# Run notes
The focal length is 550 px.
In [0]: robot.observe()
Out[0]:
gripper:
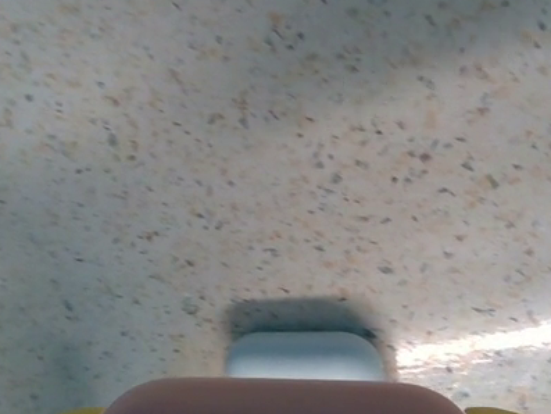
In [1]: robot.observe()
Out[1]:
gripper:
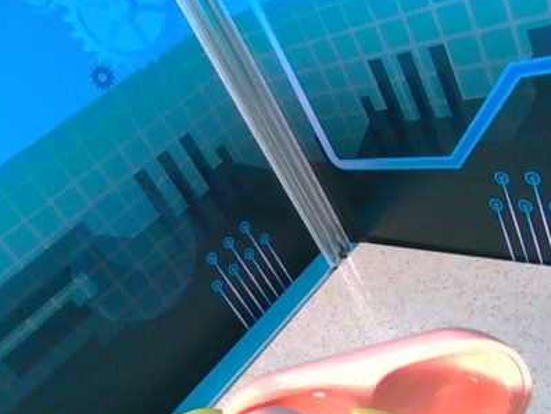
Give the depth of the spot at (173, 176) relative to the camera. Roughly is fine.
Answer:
77 cm
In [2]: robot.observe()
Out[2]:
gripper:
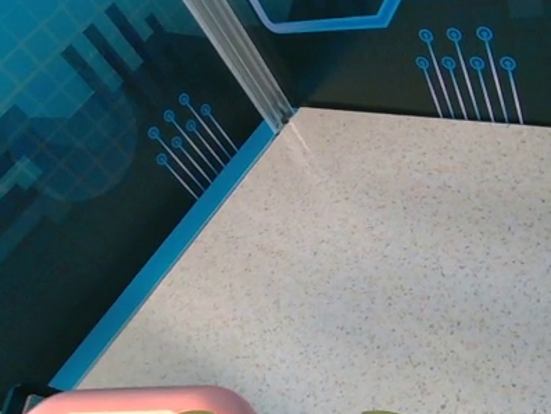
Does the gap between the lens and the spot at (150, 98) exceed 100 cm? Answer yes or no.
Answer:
No
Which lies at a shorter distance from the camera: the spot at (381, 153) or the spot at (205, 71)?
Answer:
The spot at (381, 153)
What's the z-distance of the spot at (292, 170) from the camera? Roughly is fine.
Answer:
82 cm
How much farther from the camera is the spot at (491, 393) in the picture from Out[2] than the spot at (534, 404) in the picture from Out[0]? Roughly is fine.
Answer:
28 cm
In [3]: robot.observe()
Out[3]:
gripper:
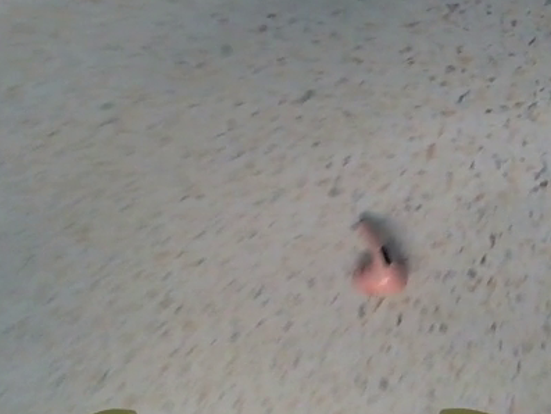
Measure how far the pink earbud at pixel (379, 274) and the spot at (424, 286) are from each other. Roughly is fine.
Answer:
2 cm
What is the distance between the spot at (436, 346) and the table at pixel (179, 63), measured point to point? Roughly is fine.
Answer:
18 cm
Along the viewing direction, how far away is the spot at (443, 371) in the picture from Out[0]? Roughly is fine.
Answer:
19 cm
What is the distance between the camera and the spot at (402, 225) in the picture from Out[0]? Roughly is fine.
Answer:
18 cm
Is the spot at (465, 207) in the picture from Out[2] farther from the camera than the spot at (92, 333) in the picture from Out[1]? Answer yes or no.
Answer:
No
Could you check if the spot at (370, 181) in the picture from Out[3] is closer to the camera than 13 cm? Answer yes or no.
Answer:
No
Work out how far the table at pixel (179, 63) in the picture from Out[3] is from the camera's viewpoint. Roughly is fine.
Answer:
27 cm
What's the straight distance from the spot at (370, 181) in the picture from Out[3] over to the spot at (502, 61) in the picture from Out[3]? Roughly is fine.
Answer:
7 cm
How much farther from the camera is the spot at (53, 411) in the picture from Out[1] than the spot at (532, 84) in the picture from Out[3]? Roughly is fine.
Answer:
47 cm
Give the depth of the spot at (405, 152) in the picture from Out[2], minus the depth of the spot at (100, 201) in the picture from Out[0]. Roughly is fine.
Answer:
51 cm
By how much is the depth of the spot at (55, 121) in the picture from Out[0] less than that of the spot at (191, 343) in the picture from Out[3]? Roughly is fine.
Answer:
5 cm
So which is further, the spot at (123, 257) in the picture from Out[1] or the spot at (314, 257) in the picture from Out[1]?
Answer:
The spot at (314, 257) in the picture from Out[1]
